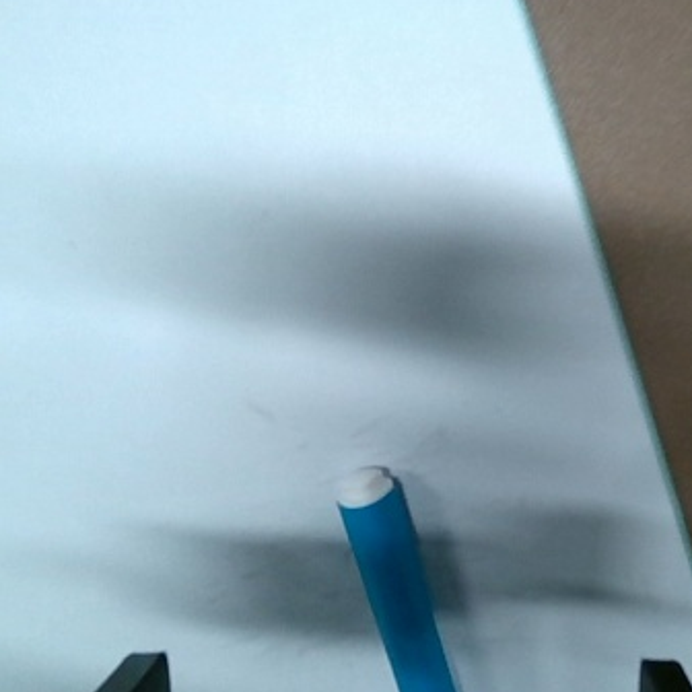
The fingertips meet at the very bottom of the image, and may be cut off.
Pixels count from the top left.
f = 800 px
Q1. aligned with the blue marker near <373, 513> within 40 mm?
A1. yes

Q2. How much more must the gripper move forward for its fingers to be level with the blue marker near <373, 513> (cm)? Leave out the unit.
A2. 4.5

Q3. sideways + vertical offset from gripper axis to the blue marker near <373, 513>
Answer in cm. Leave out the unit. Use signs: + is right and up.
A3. (-1.2, 2.2)

